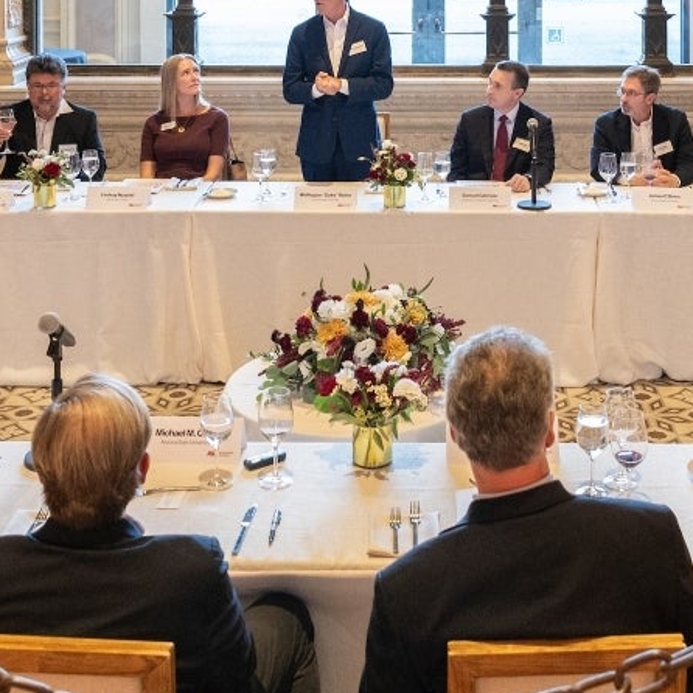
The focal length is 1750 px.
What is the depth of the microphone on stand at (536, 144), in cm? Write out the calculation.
Opposite edges: (533, 116), (521, 208)
Physical size ≈ 32.9 cm
Size in pixels = √((533 - 521)² + (208 - 116)²) = 93 px
Distance from the camera = focal length · physical size / size in pixels = 1750 · 32.9 / 93 = 619.1 cm
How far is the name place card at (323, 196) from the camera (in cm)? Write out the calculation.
Opposite edges: (295, 196), (358, 196)
Physical size ≈ 22.7 cm
Size in pixels = 358 - 295 = 63 px
Distance from the camera = focal length · physical size / size in pixels = 1750 · 22.7 / 63 = 630.6 cm
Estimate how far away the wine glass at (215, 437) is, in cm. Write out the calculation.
Opposite edges: (215, 393), (220, 487)
Physical size ≈ 18.0 cm
Size in pixels = √((220 - 215)² + (487 - 393)²) = 94 px
Distance from the camera = focal length · physical size / size in pixels = 1750 · 18.0 / 94 = 335.1 cm
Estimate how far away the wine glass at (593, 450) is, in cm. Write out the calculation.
Opposite edges: (591, 411), (591, 494)
Physical size ≈ 15.1 cm
Size in pixels = 494 - 411 = 83 px
Distance from the camera = focal length · physical size / size in pixels = 1750 · 15.1 / 83 = 318.4 cm
